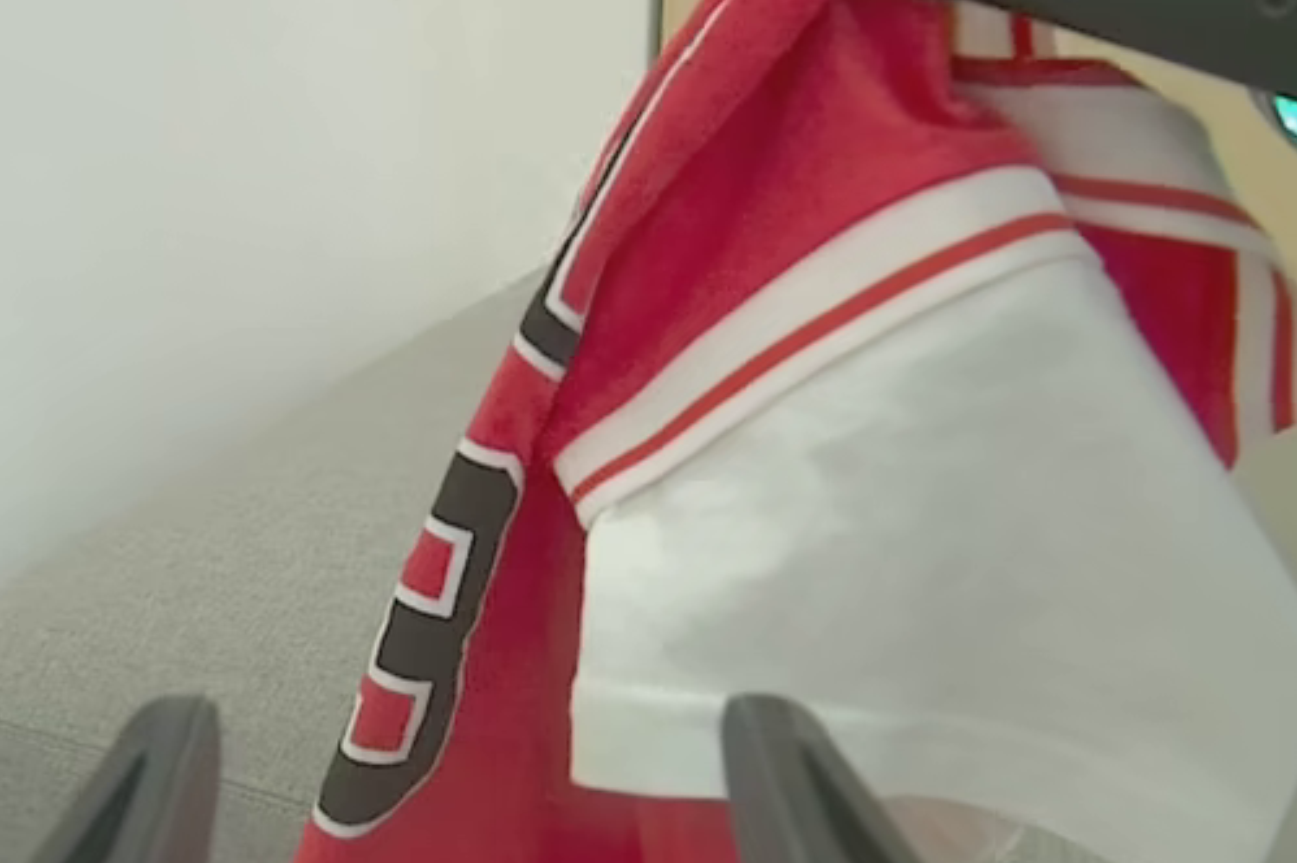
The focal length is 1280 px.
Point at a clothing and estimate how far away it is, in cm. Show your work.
Pixel: (838, 482)
Opposite edges: (457, 454), (1268, 835)
Apparent span = √((1268 − 457)² + (835 − 454)²) = 896 px
Real span ≈ 13.5 cm
Depth = focal length × real span / apparent span = 1280 × 13.5 / 896 = 19.3 cm
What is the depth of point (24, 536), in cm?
82.0
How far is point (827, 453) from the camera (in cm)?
18.1
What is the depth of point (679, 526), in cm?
18.6
